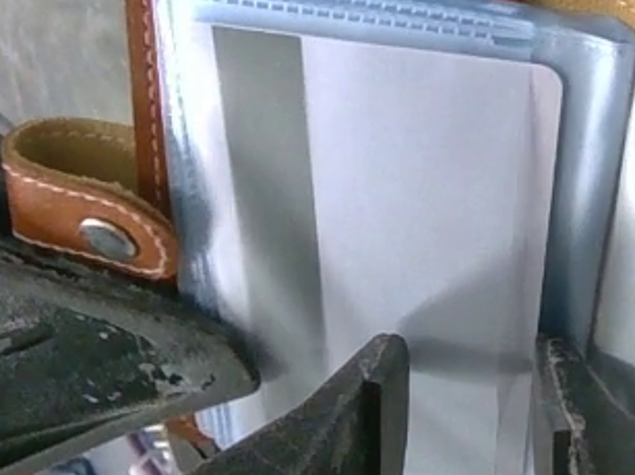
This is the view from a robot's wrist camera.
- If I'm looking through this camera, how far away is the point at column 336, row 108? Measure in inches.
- 5.1 in
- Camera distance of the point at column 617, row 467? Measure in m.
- 0.082 m
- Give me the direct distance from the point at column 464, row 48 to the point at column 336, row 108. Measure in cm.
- 2.2 cm
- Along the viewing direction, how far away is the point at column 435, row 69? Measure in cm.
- 12.2 cm
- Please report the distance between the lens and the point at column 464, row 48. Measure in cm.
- 11.8 cm
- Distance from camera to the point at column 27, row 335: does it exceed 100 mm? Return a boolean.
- true
